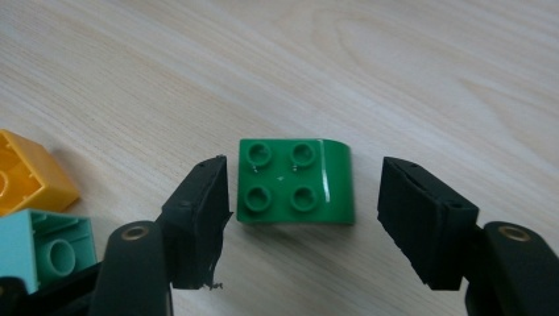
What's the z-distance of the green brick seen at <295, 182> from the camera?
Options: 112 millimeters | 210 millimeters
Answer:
112 millimeters
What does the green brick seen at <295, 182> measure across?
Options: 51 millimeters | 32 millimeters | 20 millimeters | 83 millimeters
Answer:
32 millimeters
